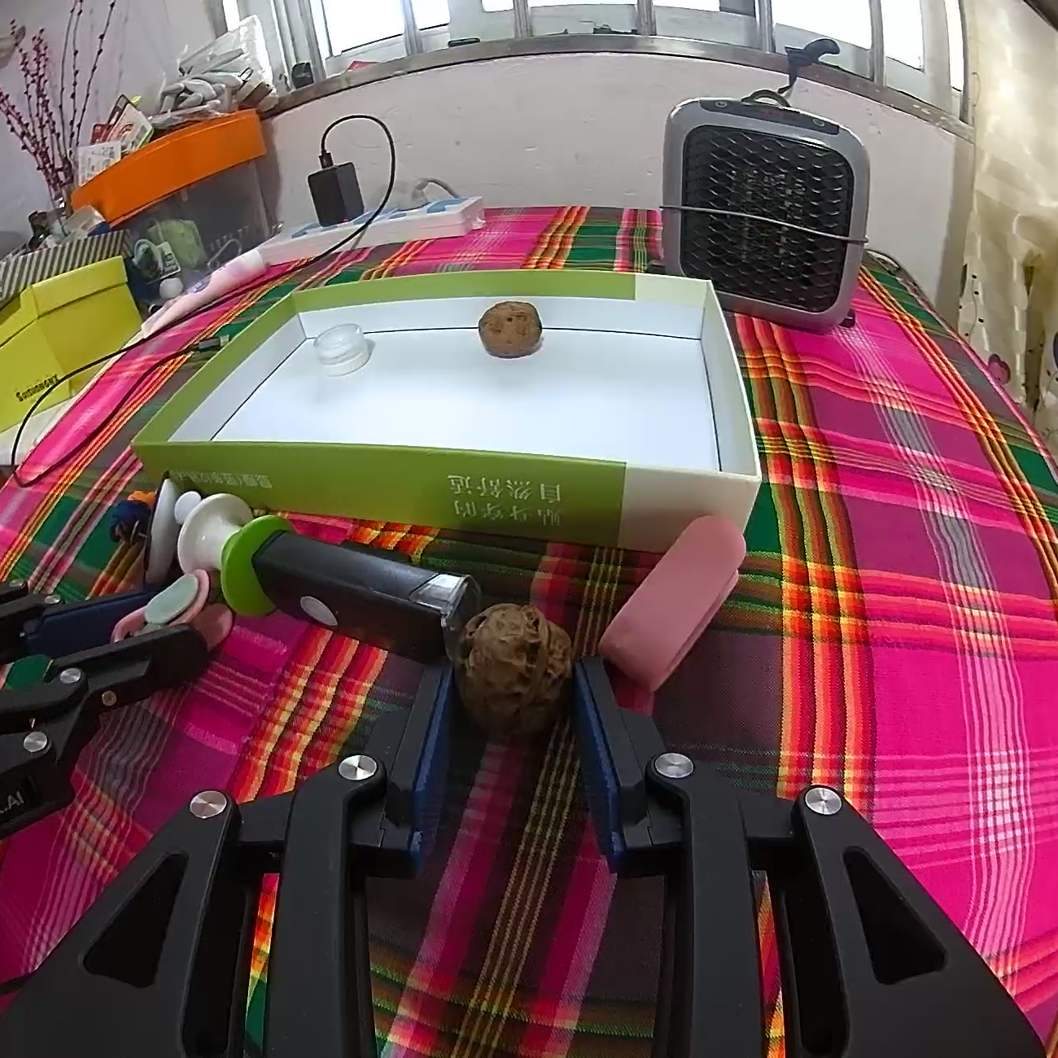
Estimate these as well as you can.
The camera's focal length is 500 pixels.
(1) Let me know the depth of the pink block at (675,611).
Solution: ~11.4 centimetres
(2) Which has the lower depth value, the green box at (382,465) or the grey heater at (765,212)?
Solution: the green box
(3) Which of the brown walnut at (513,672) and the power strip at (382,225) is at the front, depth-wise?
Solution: the brown walnut
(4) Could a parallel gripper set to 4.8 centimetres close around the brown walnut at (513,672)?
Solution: yes
